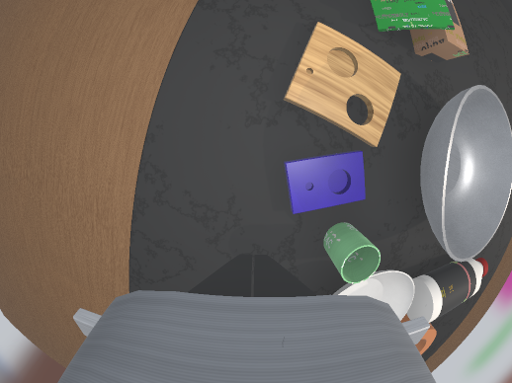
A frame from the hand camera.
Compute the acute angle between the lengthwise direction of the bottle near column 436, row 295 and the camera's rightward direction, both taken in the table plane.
8 degrees
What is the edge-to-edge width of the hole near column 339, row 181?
1.9 cm
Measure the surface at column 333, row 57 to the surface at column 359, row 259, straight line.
16.1 cm
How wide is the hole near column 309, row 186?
0.6 cm
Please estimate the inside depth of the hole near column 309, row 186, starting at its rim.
0.4 cm
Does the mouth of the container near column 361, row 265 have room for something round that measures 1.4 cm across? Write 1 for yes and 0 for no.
1
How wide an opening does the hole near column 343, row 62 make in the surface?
2.5 cm
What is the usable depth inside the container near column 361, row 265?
3.6 cm
